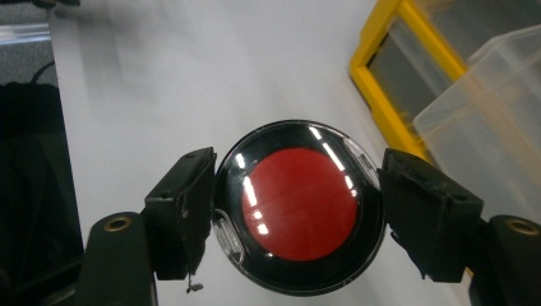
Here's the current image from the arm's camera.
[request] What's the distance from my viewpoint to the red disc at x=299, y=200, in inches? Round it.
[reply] 3 in
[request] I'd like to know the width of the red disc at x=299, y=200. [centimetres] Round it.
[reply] 3 cm
